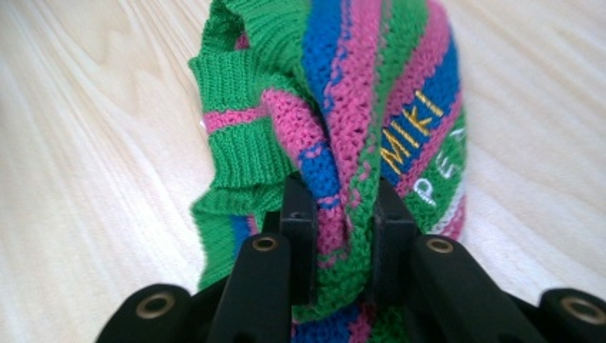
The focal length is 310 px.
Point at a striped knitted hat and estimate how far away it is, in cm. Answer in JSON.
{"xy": [326, 75], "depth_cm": 8.7}
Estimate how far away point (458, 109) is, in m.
0.111
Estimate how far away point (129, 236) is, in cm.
14.5
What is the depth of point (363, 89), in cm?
8.7
